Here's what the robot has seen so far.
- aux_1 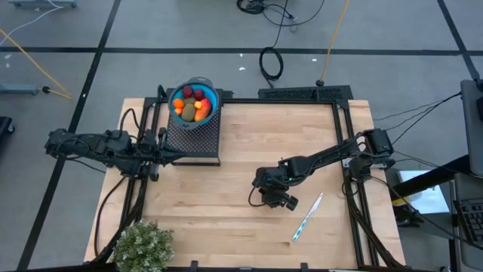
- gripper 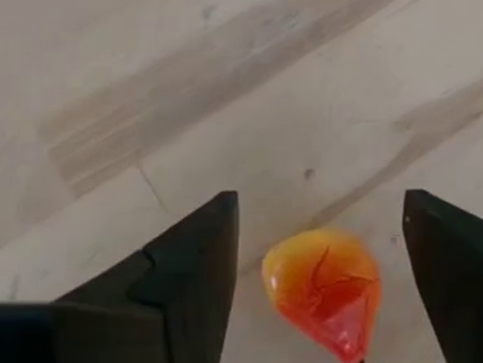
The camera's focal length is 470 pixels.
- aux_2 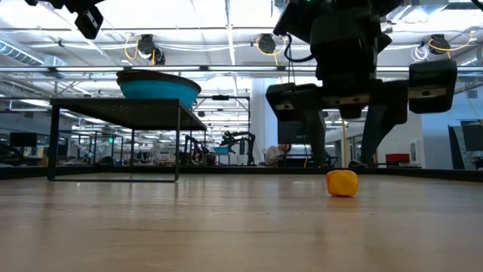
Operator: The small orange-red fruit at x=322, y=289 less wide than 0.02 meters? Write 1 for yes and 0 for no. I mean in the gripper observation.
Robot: 0
